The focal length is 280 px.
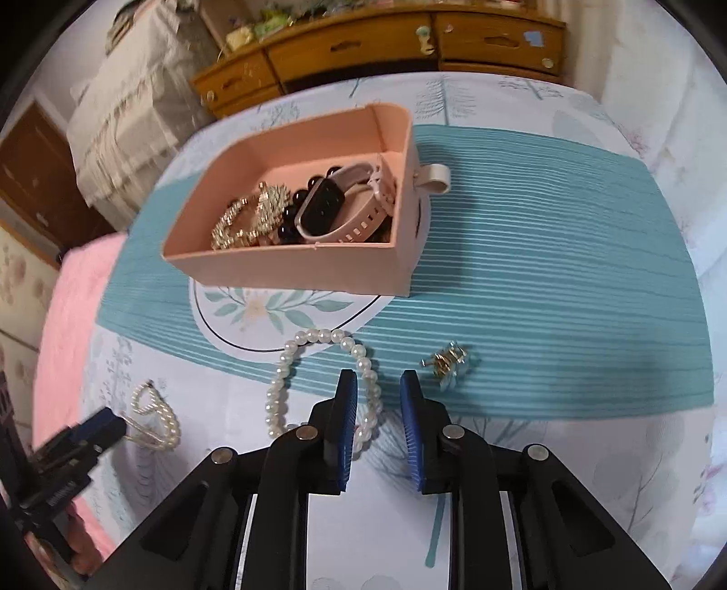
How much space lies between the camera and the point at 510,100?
20.8cm

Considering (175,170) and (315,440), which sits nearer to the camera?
(315,440)

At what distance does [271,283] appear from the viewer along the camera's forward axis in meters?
0.168

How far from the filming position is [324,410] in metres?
0.093

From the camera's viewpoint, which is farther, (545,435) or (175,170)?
(175,170)

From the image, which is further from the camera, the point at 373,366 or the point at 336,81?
the point at 336,81

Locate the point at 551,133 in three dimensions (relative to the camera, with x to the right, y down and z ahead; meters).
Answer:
(0.164, -0.167, 0.180)

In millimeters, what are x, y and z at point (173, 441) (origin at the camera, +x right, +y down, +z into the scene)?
(-151, 96, 151)

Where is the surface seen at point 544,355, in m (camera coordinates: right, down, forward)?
(0.087, 0.022, 0.124)

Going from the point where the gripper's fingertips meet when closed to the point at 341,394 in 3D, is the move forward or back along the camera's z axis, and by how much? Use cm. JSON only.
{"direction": "back", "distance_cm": 2.8}

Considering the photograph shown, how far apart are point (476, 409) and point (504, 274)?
7.6 centimetres

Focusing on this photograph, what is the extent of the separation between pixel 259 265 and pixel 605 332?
0.200m

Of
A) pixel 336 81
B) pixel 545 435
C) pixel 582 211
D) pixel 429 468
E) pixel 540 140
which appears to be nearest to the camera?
pixel 429 468

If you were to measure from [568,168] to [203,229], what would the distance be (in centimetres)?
30.3

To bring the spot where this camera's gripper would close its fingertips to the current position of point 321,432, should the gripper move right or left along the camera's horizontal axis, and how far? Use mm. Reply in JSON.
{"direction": "left", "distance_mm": 18}

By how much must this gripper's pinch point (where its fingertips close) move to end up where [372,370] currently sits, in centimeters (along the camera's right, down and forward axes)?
(-0.3, -0.7, 1.0)

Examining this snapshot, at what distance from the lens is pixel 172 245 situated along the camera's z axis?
166 mm

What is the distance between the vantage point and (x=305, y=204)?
16.1 centimetres

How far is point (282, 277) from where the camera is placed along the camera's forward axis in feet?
0.512

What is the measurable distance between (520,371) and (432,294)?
6.3cm

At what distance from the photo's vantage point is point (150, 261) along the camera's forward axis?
23.8 cm

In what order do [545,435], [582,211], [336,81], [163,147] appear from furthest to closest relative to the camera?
1. [163,147]
2. [336,81]
3. [582,211]
4. [545,435]

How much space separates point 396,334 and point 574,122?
0.289 metres

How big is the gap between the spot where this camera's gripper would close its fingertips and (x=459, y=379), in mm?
40

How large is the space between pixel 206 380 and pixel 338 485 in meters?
0.143

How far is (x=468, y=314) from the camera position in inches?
5.56

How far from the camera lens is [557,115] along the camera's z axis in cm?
18.9
